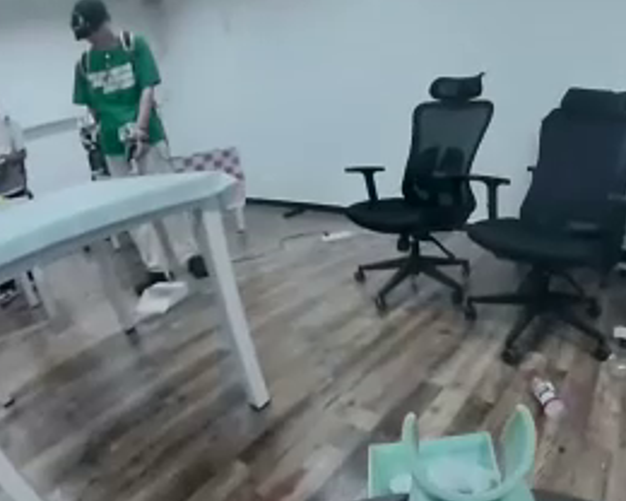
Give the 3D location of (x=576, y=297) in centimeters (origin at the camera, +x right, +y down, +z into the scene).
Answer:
(115.5, 18.1, 132.0)

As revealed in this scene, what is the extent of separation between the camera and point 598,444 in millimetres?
721

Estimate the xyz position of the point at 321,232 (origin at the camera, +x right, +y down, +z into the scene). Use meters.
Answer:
(0.067, -0.153, 3.195)

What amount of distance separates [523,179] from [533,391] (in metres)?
1.922

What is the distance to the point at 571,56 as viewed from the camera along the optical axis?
6.304 ft

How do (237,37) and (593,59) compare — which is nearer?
(593,59)

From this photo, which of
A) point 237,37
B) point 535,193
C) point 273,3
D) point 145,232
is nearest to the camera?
point 535,193

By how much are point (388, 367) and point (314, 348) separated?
356mm

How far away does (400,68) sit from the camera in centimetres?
290.8

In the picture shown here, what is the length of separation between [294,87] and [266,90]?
0.443 meters

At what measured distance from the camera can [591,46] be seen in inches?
71.35

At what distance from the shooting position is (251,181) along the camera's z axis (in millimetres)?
4649

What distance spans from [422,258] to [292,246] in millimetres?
1261

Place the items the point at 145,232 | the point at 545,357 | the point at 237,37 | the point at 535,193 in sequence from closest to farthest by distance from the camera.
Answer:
the point at 545,357
the point at 535,193
the point at 145,232
the point at 237,37

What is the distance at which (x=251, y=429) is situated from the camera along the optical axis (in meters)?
1.135

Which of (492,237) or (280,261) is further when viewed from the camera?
(280,261)

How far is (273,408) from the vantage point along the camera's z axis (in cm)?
122.0

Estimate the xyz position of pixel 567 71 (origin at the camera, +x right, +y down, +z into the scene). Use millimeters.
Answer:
(1565, -1308, 1970)

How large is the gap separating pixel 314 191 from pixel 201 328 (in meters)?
2.393

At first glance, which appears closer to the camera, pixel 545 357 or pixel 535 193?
pixel 545 357

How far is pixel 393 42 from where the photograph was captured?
9.496 feet

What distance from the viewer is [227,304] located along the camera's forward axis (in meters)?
1.107

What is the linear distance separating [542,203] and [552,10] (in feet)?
5.296
